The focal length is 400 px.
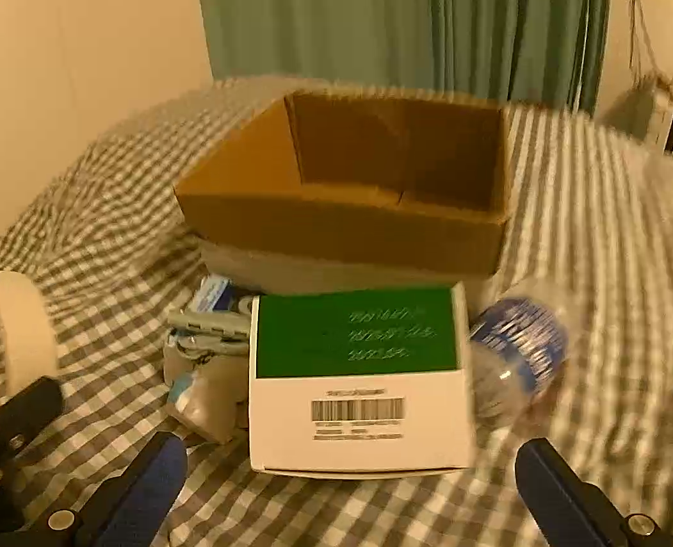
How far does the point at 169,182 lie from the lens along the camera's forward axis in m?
0.465

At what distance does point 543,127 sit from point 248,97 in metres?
0.446

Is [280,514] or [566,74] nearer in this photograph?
[280,514]

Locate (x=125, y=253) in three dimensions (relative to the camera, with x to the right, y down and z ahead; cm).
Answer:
(-22.1, -2.7, 37.4)

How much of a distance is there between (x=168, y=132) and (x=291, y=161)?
23.9cm

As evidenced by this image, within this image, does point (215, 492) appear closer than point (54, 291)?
Yes

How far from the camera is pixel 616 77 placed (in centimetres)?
145.3

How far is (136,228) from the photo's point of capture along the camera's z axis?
40.9cm

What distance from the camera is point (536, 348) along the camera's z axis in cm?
19.9

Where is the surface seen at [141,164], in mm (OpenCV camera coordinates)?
(-257, -151, 467)

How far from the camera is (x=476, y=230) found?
0.203 metres

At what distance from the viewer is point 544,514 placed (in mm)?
75

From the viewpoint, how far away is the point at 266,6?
910 millimetres

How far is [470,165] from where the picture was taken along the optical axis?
0.354 meters

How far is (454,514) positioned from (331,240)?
16.9 centimetres

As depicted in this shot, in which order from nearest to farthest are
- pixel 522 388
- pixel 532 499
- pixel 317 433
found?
pixel 532 499, pixel 317 433, pixel 522 388

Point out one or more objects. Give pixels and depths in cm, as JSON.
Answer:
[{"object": "green-and-white carton", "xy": [359, 386], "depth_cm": 14.6}, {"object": "blue label", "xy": [519, 348], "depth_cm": 19.7}]

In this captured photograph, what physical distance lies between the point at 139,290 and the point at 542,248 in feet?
1.157
